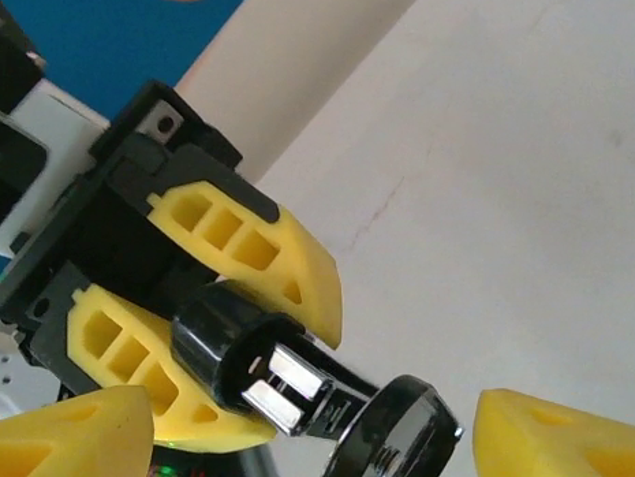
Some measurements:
How far apart are pixel (x=186, y=368) and pixel (x=533, y=82) in real space, point to point?
Answer:
Approx. 39.4 centimetres.
What's the depth of pixel (x=186, y=368) in this frame?
Answer:
Approx. 13.5 centimetres.
Pick the nearer of pixel (x=616, y=211) and pixel (x=404, y=166).
Answer:
Pixel (x=616, y=211).
From the camera's point of view, which is nearer: pixel (x=594, y=466) or pixel (x=533, y=82)?
Answer:
Pixel (x=594, y=466).
Distance, pixel (x=404, y=166) to pixel (x=594, y=466)?
Answer:
Approx. 43.1 centimetres.
please estimate depth for pixel (x=485, y=10)
Answer:
Approx. 51.4 centimetres.
Range to pixel (x=475, y=135)?
Answer:
Approx. 44.7 centimetres.
